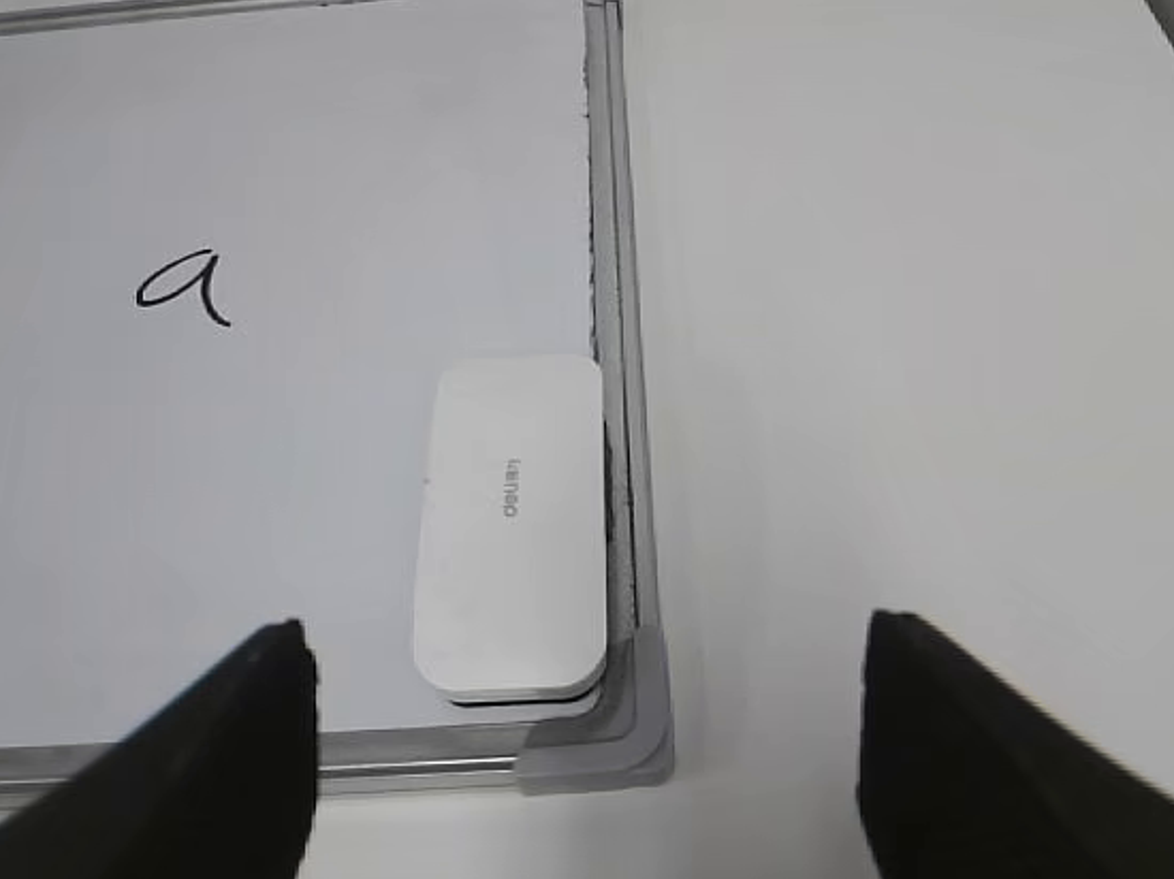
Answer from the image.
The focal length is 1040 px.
the eraser physical width ... 6.1 cm
line length the board at [334, 466] to the eraser at [513, 519] ... 8.7 cm
